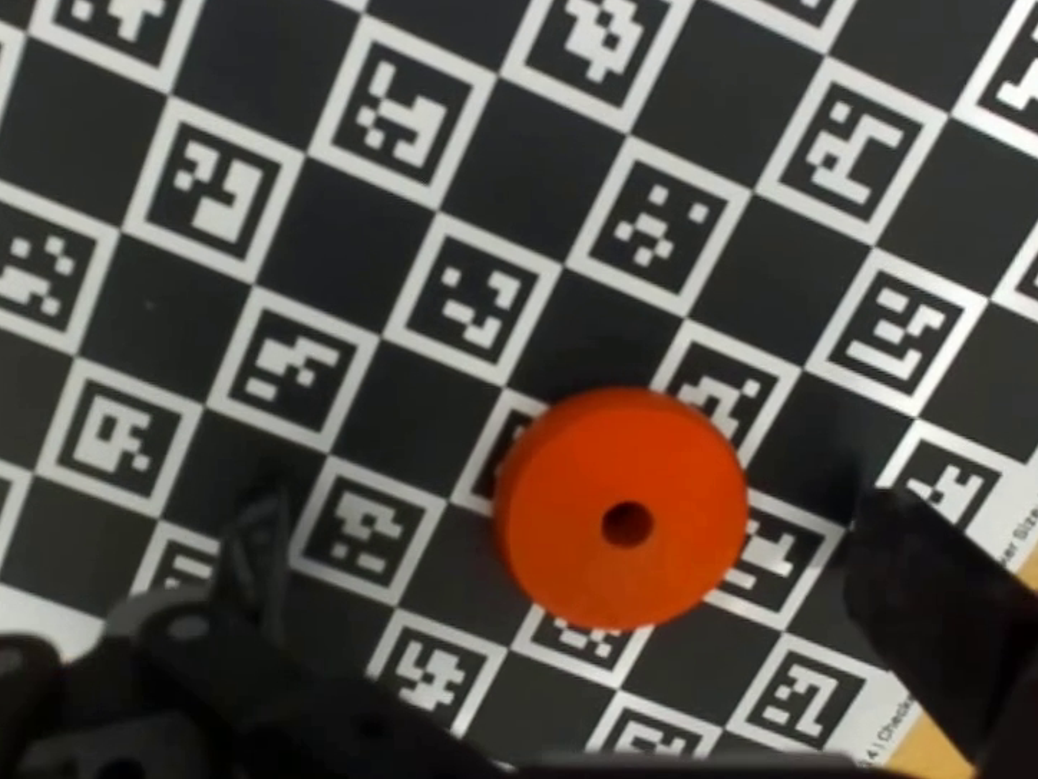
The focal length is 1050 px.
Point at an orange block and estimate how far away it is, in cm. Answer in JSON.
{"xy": [622, 474], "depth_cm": 15.0}
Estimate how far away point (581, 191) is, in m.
0.148
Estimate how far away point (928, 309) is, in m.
0.155
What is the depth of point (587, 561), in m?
0.154
